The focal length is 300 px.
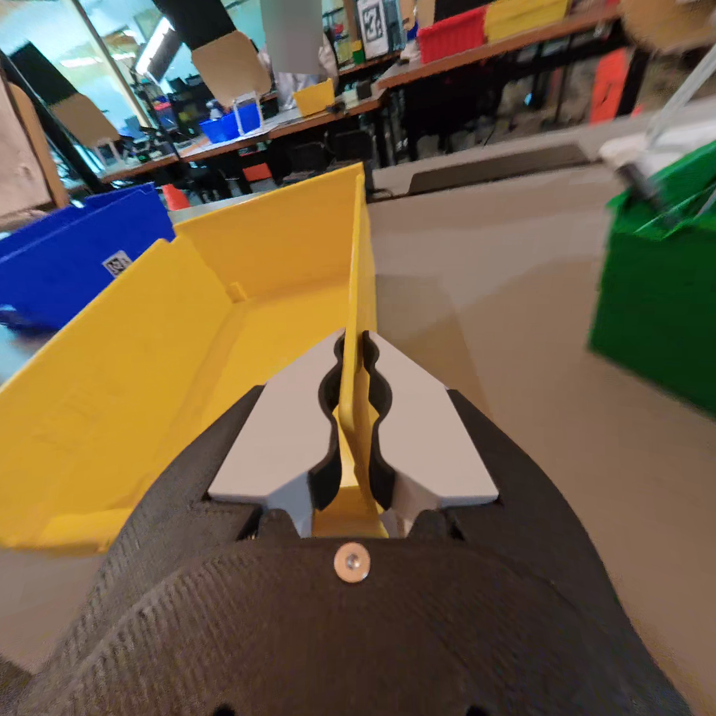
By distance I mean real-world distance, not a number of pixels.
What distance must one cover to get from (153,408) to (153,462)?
42mm

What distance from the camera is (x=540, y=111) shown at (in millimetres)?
3051

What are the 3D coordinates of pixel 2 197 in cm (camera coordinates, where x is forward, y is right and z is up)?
(64.0, -75.8, 34.2)

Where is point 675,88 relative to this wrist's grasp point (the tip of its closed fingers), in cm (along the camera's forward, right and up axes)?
(239.1, 268.9, 226.7)

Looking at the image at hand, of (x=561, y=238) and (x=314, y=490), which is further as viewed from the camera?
(x=561, y=238)

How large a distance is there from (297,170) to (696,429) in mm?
621

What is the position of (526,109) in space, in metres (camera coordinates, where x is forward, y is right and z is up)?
(3.235, 1.817, 2.676)

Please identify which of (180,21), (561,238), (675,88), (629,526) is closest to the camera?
(629,526)

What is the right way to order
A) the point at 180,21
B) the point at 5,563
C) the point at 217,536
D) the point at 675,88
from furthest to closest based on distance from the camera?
the point at 675,88 → the point at 180,21 → the point at 5,563 → the point at 217,536

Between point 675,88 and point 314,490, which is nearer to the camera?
point 314,490

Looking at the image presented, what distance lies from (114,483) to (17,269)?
1.253ft

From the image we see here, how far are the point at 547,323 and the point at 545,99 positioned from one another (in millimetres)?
4345

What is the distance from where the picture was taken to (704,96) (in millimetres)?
2281

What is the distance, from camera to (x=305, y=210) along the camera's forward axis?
30.3 cm

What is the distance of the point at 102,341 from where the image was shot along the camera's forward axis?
22.0cm

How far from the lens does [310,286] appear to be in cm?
34.7

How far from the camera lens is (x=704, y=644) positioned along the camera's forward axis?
4.54 inches

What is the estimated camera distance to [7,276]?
0.377m

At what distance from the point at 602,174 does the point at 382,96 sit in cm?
150.0

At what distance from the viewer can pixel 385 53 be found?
199.3 centimetres

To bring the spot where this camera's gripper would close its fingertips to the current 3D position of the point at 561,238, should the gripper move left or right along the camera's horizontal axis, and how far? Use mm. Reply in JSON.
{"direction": "right", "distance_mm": 212}

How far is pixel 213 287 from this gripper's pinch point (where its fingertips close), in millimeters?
260

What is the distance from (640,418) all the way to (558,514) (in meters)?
0.170

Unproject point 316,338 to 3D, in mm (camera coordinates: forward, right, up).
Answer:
(281, -39, 18)

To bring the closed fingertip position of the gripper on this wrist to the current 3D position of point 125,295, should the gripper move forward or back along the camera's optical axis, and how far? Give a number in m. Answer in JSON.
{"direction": "forward", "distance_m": 0.091}

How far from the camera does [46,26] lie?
13.821 ft
